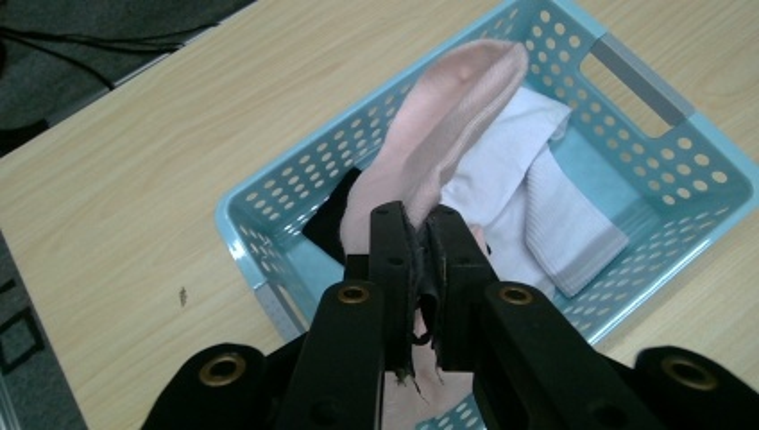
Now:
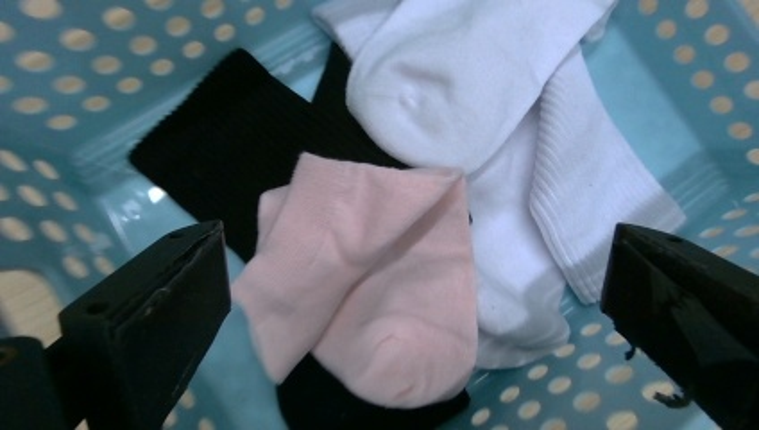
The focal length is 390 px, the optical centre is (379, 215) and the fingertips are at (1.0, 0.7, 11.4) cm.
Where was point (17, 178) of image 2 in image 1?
[261, 243]
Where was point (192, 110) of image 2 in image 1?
[331, 203]
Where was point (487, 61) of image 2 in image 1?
[490, 164]
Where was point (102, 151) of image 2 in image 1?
[287, 228]
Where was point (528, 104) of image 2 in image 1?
[517, 183]
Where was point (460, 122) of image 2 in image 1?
[478, 198]
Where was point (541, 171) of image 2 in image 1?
[529, 220]
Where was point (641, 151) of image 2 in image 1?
[598, 201]
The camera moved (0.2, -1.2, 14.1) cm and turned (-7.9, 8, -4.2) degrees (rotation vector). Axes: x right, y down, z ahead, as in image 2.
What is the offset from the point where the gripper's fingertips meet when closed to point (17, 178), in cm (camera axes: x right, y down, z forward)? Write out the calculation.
Match in image 1: (261, 243)
Lens distortion: small
With the camera's turn undone = (261, 243) rotated by (7.9, -8, 4.2) degrees = (198, 178)
Disparity in x = 198 - 17 = 181 px
Pixels from centre = 198 - 379 = -181 px
Depth = (focal length * move right - pixels from centre * move ahead) / disparity = (390 * 0.2 - (-181) * 14.1) / 181 = (78 - (-2552.1)) / 181 = 2630.1 / 181 = 14.5 cm
Right of the camera = (x - centre x) * depth / focal length = (17 - 379) * 14.5 / 390 = -13.5 cm
Down from the camera = (y - centre y) * depth / focal length = (178 - 215) * 14.5 / 390 = -1.4 cm
Offset = (right, down, depth) - fingertips = (-13.5, -1.4, 14.5) - (1.0, 0.7, 11.4) = (-14.5, -2.1, 3.1) cm
Between the fingers? no
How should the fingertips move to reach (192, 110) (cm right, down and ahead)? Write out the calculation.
Match in image 1: (331, 203)
Lens distortion: small
With the camera's turn undone = (331, 203) rotated by (7.9, -8, 4.2) degrees = (276, 142)
Disparity in x = 276 - 192 = 84 px
Pixels from centre = 276 - 379 = -103 px
Depth = (focal length * move right - pixels from centre * move ahead) / disparity = (390 * 0.2 - (-103) * 14.1) / 84 = (78 - (-1452.3)) / 84 = 1530.3 / 84 = 18.2 cm
Right of the camera = (x - centre x) * depth / focal length = (192 - 379) * 18.2 / 390 = -8.7 cm
Down from the camera = (y - centre y) * depth / focal length = (110 - 215) * 18.2 / 390 = -4.9 cm
Offset = (right, down, depth) - fingertips = (-8.7, -4.9, 18.2) - (1.0, 0.7, 11.4) = (-9.7, -5.6, 6.8) cm
Between the fingers? no
